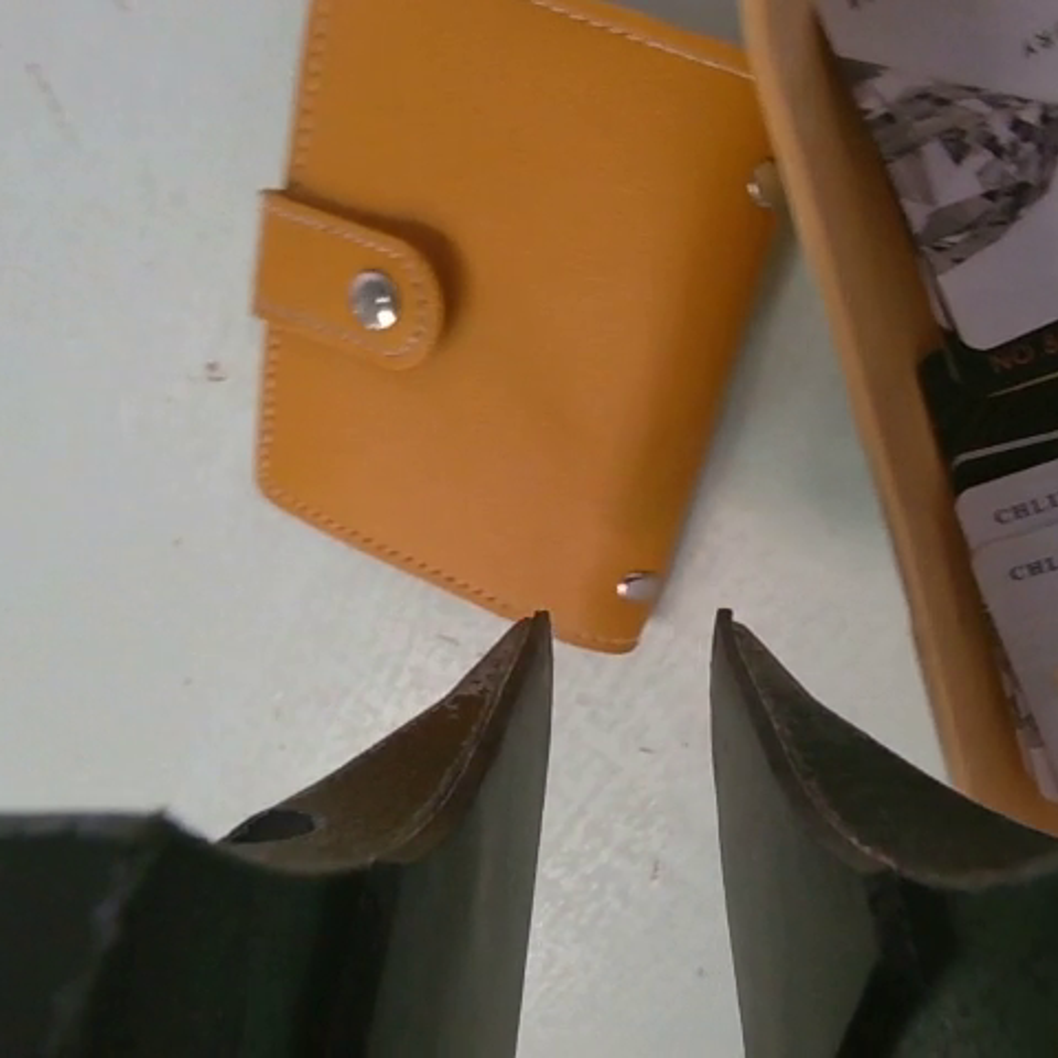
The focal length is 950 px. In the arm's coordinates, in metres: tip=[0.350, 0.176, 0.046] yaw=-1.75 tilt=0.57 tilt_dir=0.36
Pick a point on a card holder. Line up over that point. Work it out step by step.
Card holder: at (516, 232)
Spot straight below the gripper: (673, 569)
Offset right in the image ~ -0.024 m
Offset up in the image ~ 0.058 m
Image right, in the arm's axes = (cos(yaw), sin(yaw)) = (cos(-1.75), sin(-1.75)) = (-0.178, -0.984)
Image up, in the arm's axes = (-sin(yaw), cos(yaw)) = (0.984, -0.178)
Move = offset right * image right + offset up * image up = -0.024 * (-0.178, -0.984) + 0.058 * (0.984, -0.178) = (0.061, 0.013) m
New position = tip + move = (0.350, 0.176) + (0.061, 0.013) = (0.411, 0.189) m
Length of the move = sqrt(0.061**2 + 0.013**2) = 0.062 m
Lined up to begin with (within 0.02 m)? 0.062 >= 0.02, so no
